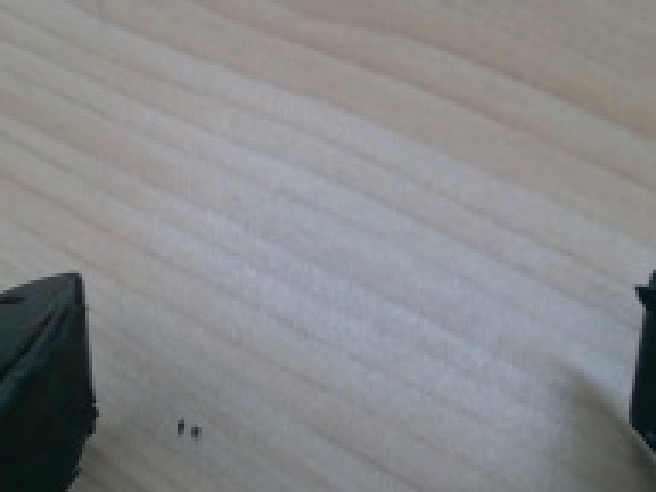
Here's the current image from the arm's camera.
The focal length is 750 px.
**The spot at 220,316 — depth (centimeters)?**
Around 11.2 centimeters.

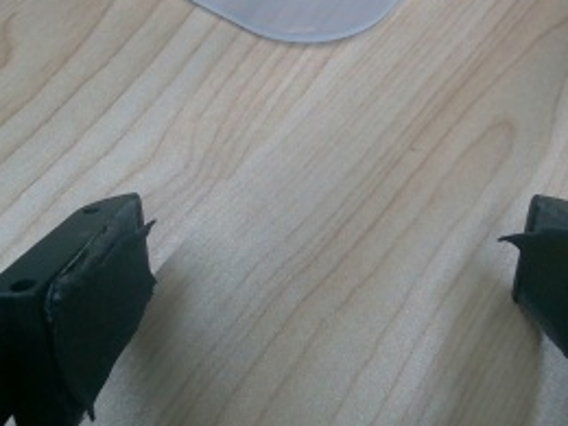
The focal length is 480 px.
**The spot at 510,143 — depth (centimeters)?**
Around 11.8 centimeters.

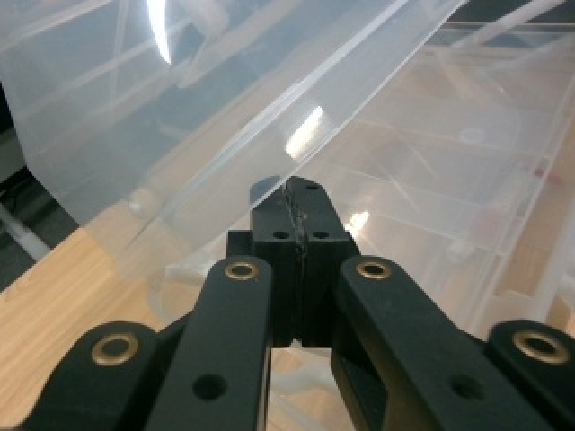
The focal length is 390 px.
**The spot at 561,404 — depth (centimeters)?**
Around 5.1 centimeters.

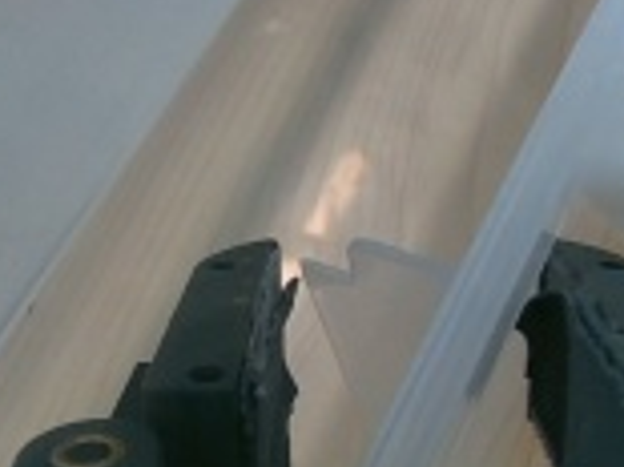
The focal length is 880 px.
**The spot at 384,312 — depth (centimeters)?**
Around 19.1 centimeters.

